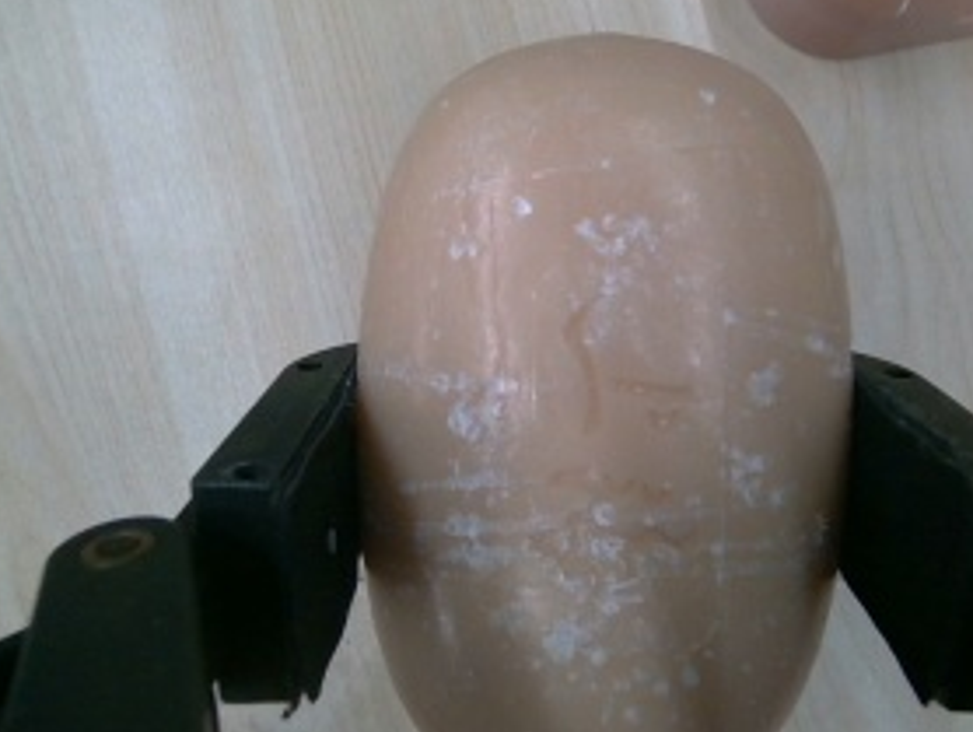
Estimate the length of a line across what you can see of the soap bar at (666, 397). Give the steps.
Real span ≈ 5.1 cm
Opposite edges: (362, 397), (848, 397)
Apparent span = 848 - 362 = 486 px
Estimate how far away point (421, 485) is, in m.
0.075
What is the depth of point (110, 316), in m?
0.155
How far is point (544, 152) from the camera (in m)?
0.072
